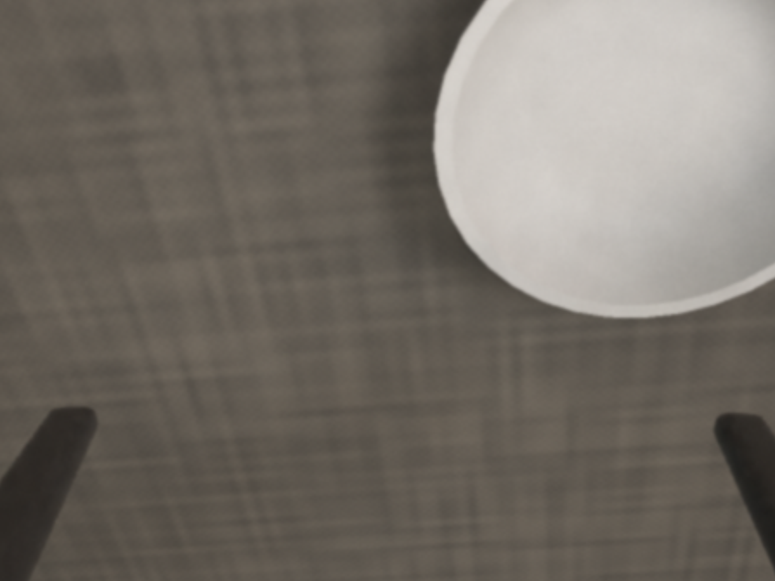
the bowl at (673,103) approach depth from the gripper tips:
56 millimeters.
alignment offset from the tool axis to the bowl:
50 millimeters to the right, 25 millimeters up.
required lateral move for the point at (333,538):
Left.
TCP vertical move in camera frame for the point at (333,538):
Down.
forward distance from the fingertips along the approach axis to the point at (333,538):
61 millimeters.
